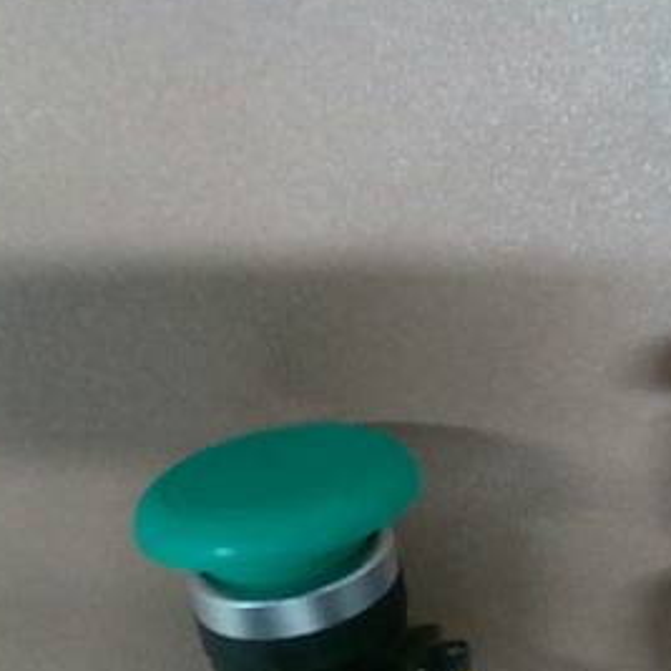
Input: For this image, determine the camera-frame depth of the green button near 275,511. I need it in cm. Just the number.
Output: 11.7
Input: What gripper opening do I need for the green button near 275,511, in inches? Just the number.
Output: 1.4
